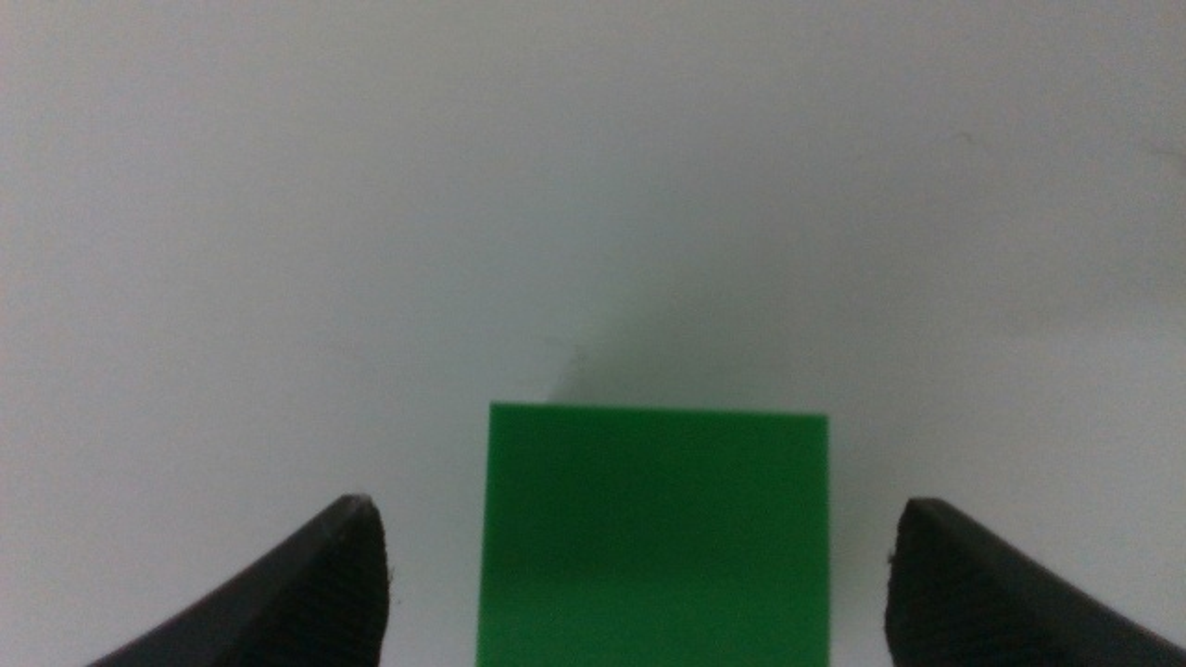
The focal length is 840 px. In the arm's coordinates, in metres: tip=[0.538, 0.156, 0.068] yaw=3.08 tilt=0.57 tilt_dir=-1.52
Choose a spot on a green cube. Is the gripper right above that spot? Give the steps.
Green cube: at (655, 534)
Spot straight below the gripper: (635, 559)
Error right in the image ≈ 0.004 m
Error up in the image ≈ 0.003 m
Image right, in the arm's axes = (cos(yaw), sin(yaw)) = (cos(3.08), sin(3.08)) = (-0.998, 0.062)
Image up, in the arm's axes = (-sin(yaw), cos(yaw)) = (-0.062, -0.998)
Move = error right × image right + error up × image up = 0.004 × (-0.998, 0.062) + 0.003 × (-0.062, -0.998) = (-0.004, -0.003) m
Goal = tip + move = (0.538, 0.156) + (-0.004, -0.003) = (0.534, 0.153) m
Length of the move = √((-0.004)² + (-0.003)²) = 0.005 m
Lined up (within 0.02 m)? 0.005 < 0.02, so yes
